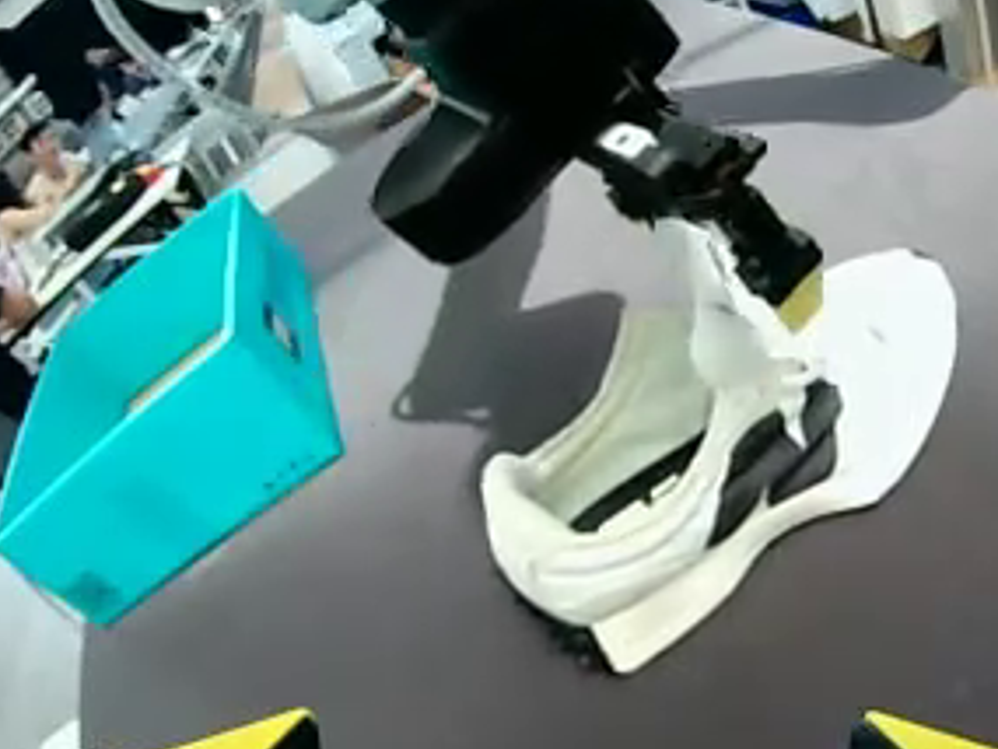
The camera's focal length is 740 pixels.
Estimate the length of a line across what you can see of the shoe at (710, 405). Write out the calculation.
Physical size ≈ 13.1 cm
Endpoints: (642, 308), (794, 526)
Apparent size = √((794 - 642)² + (526 - 308)²) = 266 px
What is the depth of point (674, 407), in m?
0.378
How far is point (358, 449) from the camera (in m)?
0.561
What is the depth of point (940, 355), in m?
0.362
